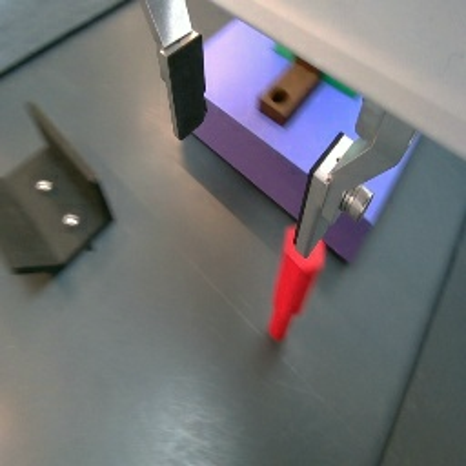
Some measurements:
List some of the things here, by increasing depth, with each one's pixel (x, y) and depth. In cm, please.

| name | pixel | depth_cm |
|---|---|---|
| brown block with hole | [290, 91] | 27.5 |
| black metal bracket | [53, 206] | 28.8 |
| purple box | [241, 62] | 31.2 |
| green plastic part | [281, 50] | 31.5 |

